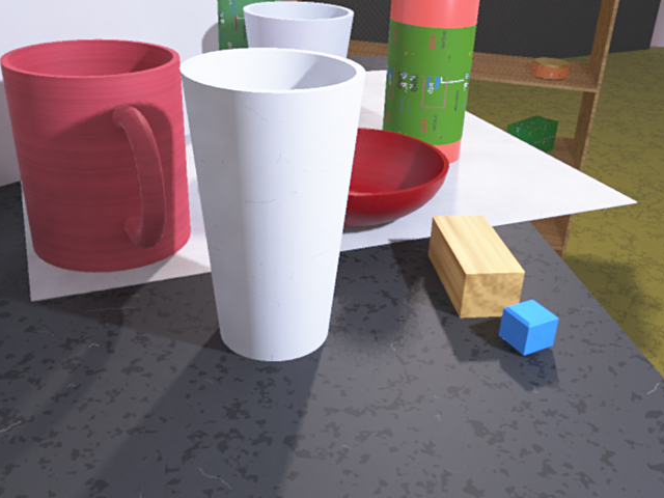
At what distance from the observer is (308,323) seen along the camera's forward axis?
0.28 metres

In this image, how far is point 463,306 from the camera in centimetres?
31.8

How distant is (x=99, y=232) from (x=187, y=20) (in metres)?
0.22

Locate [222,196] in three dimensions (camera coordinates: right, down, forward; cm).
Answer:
(-3.9, -1.9, 25.3)

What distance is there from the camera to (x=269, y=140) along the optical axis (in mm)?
235

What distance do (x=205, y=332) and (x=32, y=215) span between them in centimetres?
11.1

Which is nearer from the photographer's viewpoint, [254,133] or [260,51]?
[254,133]

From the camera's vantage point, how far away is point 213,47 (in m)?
0.52

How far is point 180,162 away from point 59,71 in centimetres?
8.1

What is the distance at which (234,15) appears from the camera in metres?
0.68

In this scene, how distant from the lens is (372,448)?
24.5 centimetres

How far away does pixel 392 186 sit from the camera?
440 mm

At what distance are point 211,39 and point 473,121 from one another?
0.732ft

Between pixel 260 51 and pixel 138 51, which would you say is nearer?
pixel 260 51

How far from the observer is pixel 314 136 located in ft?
0.78

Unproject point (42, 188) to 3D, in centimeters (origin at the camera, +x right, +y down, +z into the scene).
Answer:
(-13.4, -2.8, 33.0)

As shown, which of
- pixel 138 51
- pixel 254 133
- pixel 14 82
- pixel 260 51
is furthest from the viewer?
pixel 138 51
